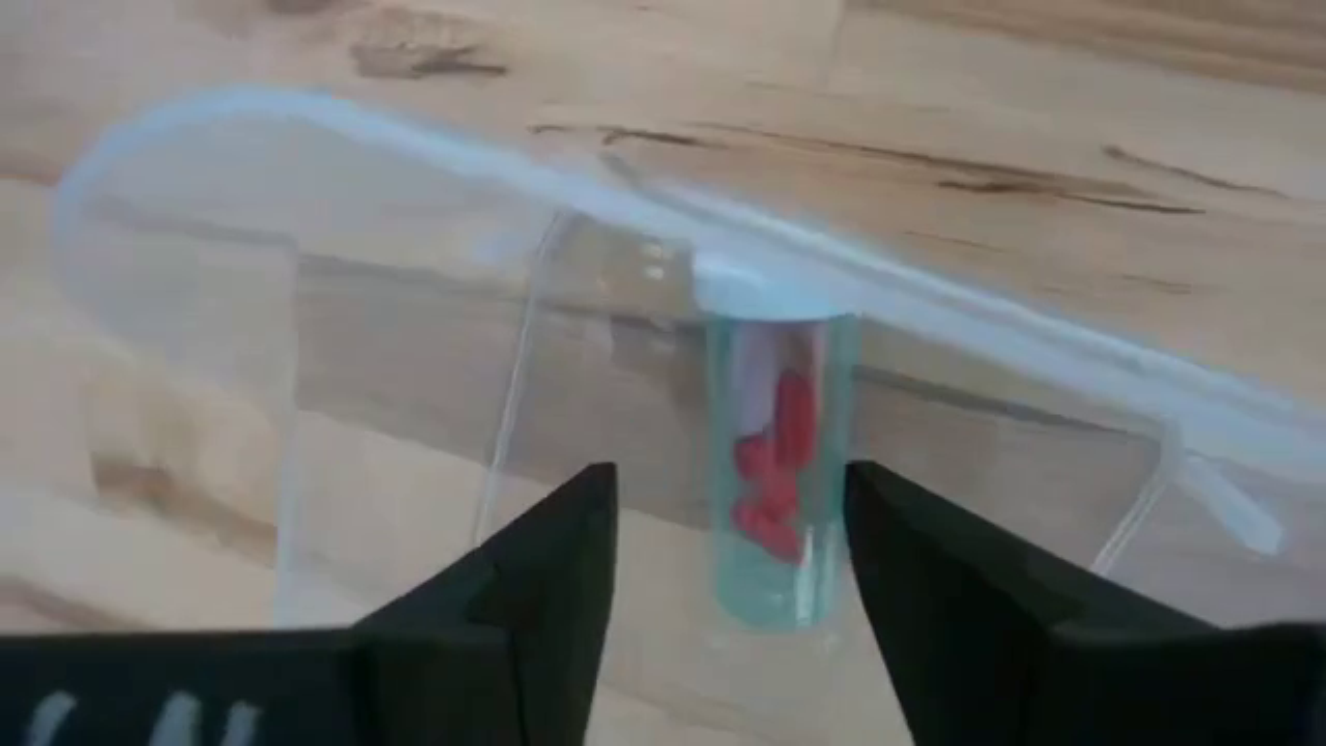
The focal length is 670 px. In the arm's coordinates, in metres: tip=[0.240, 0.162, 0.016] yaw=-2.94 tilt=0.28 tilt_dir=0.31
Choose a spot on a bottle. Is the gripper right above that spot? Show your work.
Bottle: pixel (782, 481)
Going straight down, the gripper lands at: (758, 446)
Offset right in the picture ≈ 0.004 m
Offset up in the picture ≈ -0.006 m
Picture right, in the arm's axes = (cos(yaw), sin(yaw)) = (cos(-2.94), sin(-2.94)) = (-0.980, -0.200)
Picture up, in the arm's axes = (-sin(yaw), cos(yaw)) = (0.200, -0.980)
Move = offset right · picture right + offset up · picture up = 0.004 · (-0.980, -0.200) + (-0.006) · (0.200, -0.980) = (-0.005, 0.005) m
New position = tip + move = (0.240, 0.162) + (-0.005, 0.005) = (0.235, 0.167) m
Length of the move = √((-0.005)² + 0.005²) = 0.007 m
Lined up (within 0.02 m)? 0.007 < 0.02, so yes
